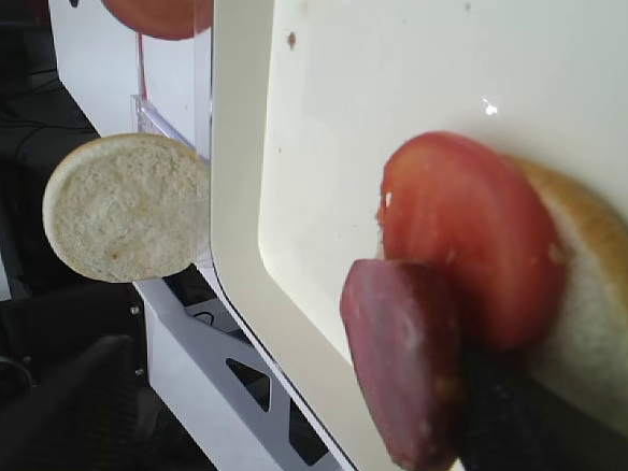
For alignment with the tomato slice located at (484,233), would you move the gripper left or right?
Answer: Looks like right.
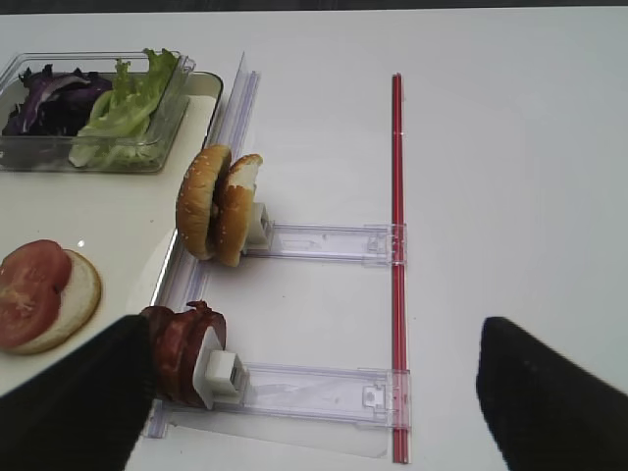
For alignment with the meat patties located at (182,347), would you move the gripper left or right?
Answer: Looks like left.
